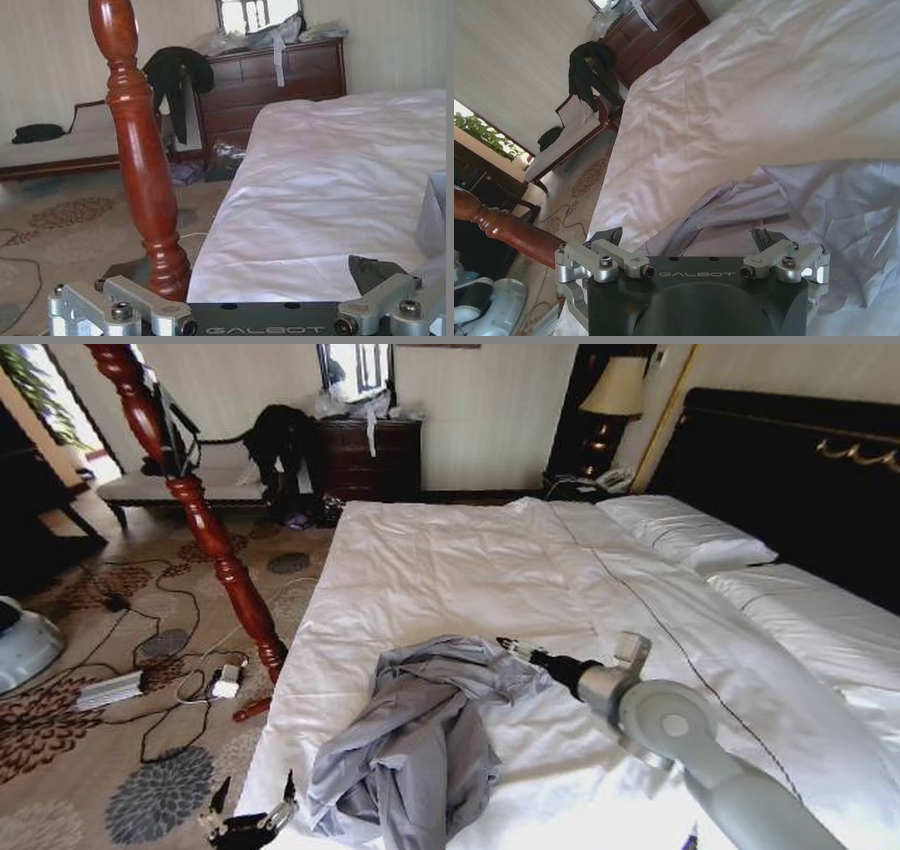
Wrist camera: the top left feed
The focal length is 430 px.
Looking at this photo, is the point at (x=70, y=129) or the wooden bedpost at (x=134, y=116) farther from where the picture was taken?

The point at (x=70, y=129).

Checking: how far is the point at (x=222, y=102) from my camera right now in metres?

~3.37 metres.

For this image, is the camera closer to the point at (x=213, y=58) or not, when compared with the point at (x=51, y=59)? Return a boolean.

True

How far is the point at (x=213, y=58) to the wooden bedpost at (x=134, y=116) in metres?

~2.60 metres.

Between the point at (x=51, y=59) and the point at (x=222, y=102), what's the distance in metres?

~1.74 metres.

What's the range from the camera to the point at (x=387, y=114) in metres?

~1.32 metres.

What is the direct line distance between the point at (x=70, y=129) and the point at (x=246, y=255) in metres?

~3.80 metres.

